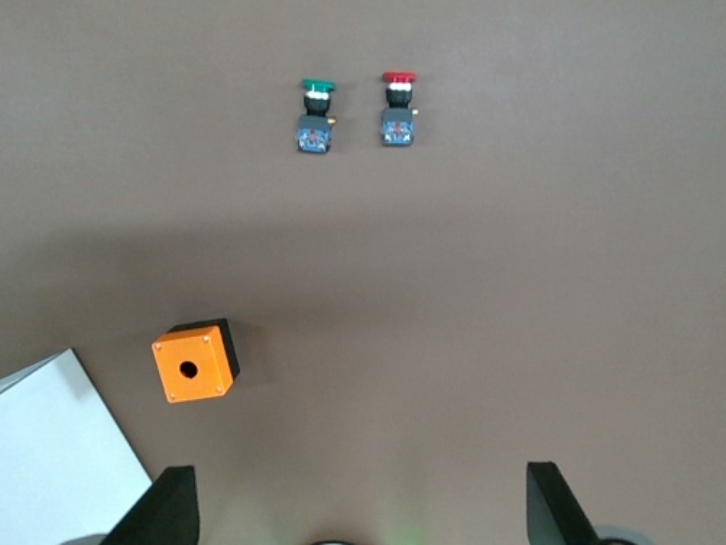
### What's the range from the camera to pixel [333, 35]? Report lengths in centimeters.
62.8 cm

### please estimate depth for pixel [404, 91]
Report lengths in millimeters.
611 mm

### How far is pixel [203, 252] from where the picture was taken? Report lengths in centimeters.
70.5 cm

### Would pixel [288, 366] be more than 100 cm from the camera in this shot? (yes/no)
No

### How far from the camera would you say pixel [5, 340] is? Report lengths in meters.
0.758 m

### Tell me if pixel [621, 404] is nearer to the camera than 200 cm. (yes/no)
Yes

